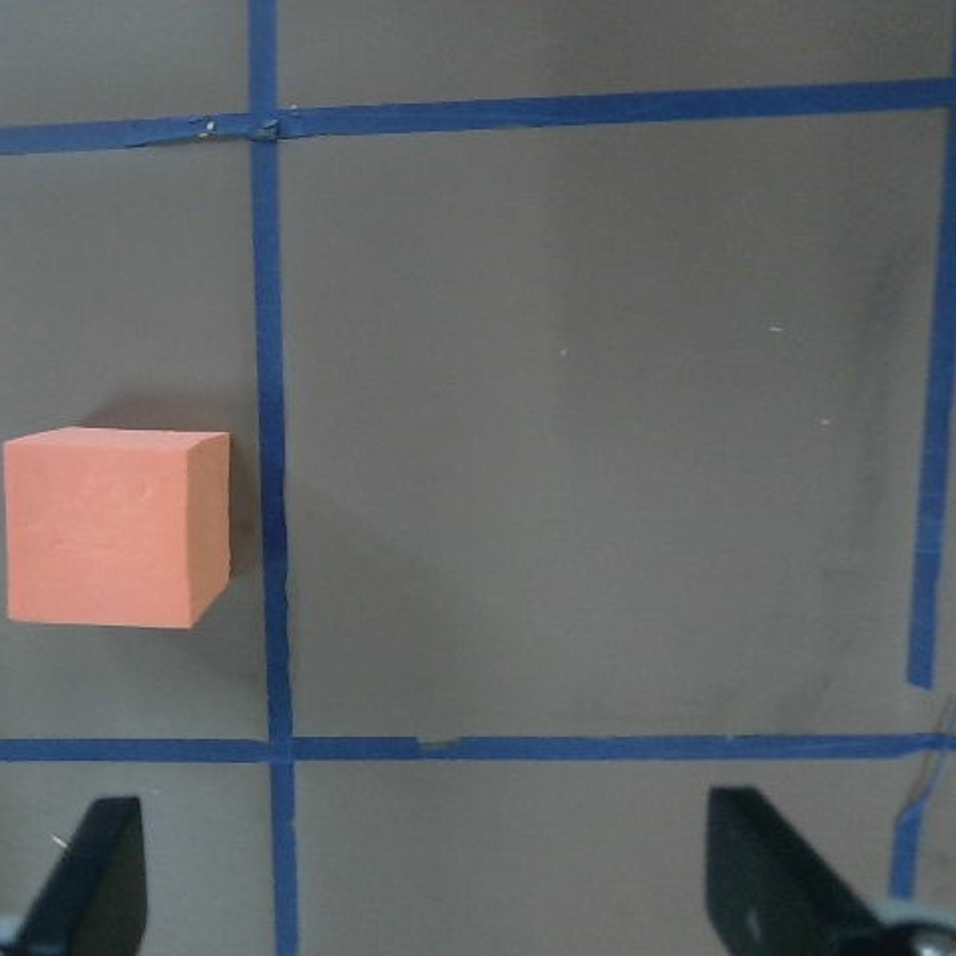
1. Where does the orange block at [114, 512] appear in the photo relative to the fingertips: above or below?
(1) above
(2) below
1
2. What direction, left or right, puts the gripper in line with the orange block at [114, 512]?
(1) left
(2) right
1
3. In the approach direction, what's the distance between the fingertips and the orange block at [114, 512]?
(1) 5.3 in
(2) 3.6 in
1
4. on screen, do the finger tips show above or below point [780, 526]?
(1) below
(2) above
1
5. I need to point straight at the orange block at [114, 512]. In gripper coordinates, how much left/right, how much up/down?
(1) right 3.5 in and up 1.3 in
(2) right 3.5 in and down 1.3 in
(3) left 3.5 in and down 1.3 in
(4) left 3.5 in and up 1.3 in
4
